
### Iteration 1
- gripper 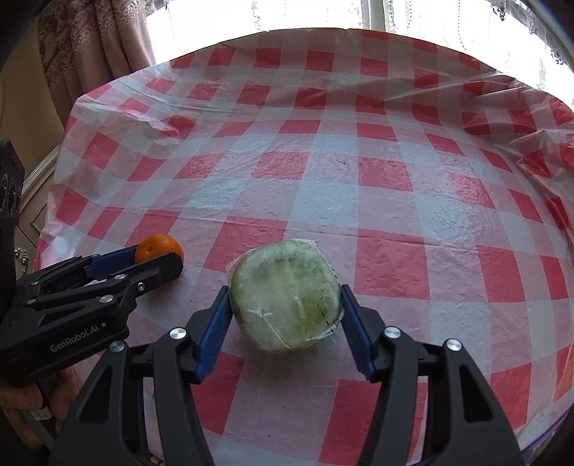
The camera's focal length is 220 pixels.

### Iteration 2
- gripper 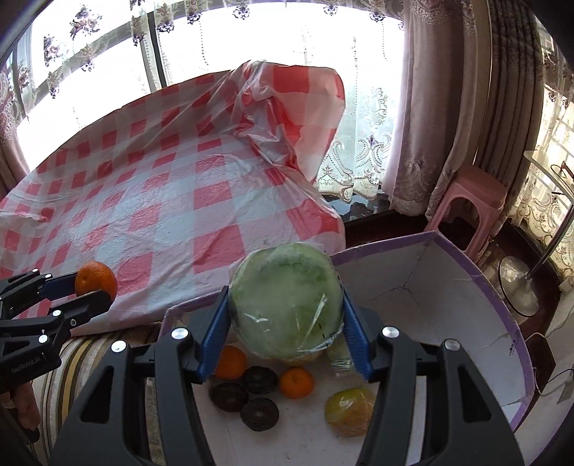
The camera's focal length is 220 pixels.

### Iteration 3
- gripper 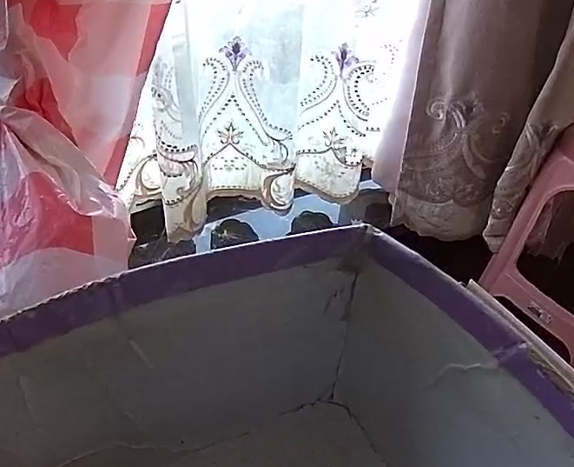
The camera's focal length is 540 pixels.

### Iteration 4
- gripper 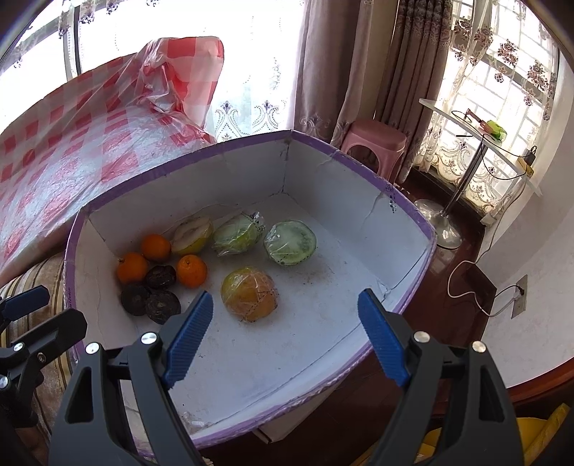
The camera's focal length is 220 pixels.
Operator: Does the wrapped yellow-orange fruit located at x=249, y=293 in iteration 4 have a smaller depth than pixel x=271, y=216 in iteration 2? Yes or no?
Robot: yes
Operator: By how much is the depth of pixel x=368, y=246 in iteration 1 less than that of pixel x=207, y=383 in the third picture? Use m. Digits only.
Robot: 0.070
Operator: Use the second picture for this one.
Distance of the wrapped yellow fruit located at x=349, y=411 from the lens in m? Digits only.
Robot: 0.164
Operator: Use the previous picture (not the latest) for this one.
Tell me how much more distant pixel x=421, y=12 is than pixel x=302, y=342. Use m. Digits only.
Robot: 0.659
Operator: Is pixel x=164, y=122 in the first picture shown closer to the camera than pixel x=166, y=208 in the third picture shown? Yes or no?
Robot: yes
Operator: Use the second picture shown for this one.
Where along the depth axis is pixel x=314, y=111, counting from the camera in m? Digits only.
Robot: 0.312
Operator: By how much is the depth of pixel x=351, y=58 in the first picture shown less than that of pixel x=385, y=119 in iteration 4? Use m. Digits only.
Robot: 0.857
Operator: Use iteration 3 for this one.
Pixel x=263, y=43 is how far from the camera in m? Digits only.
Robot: 0.959
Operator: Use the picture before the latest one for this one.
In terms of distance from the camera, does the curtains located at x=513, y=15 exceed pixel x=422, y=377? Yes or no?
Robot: yes
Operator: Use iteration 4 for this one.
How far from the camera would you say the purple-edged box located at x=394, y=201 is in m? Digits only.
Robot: 0.221
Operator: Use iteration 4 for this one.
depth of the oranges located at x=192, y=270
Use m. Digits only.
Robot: 0.227
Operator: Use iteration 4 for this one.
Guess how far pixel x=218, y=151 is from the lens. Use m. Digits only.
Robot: 0.252
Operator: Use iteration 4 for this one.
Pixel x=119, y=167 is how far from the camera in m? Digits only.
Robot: 0.215
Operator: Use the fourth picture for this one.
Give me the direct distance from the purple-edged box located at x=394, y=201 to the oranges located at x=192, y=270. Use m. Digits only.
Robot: 0.236
